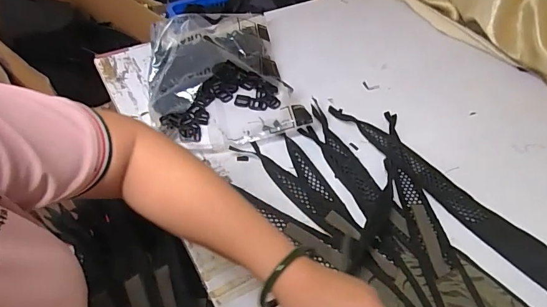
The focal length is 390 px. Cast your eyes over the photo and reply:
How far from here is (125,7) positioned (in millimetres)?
1255

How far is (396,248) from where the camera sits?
1.802 ft

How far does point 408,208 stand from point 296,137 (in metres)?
0.219

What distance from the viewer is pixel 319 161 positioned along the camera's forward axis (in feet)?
2.146

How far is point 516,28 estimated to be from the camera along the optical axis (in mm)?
855

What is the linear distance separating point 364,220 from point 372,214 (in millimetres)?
18

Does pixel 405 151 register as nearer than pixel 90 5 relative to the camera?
Yes

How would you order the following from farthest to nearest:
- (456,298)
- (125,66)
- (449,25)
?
(449,25) > (125,66) > (456,298)

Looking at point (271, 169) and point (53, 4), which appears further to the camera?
point (53, 4)

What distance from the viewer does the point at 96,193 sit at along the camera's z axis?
1.214 feet

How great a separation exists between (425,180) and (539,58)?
0.445 m

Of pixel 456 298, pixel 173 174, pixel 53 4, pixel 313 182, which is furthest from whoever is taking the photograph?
pixel 53 4

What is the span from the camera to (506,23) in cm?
86.1

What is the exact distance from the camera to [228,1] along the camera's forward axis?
4.101 feet

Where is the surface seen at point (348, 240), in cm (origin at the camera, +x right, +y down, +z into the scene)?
(10.3, 12.1, 54.0)

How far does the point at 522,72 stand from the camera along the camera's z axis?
0.862 metres

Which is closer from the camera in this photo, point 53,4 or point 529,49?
point 529,49

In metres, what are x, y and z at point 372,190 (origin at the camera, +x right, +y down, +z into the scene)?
(0.154, 0.058, 0.615)

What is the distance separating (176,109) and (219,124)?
0.083 meters

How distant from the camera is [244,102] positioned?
73.5cm

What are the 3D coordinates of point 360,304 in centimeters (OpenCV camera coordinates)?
(7.2, 12.5, 32.4)

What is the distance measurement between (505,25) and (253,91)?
0.577 metres

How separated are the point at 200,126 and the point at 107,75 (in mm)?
237
